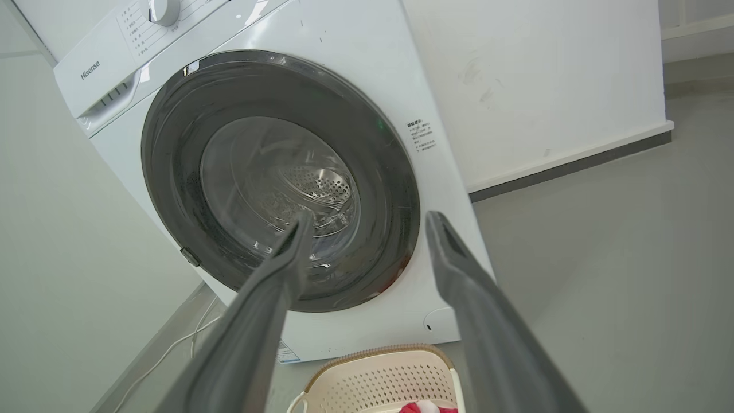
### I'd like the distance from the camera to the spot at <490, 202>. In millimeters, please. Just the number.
1064

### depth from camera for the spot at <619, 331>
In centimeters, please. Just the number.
52.8

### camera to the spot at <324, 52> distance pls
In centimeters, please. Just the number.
38.2

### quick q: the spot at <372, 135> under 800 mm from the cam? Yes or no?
yes

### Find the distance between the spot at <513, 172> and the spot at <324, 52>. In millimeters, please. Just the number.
875

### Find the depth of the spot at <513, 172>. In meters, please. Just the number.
1.020

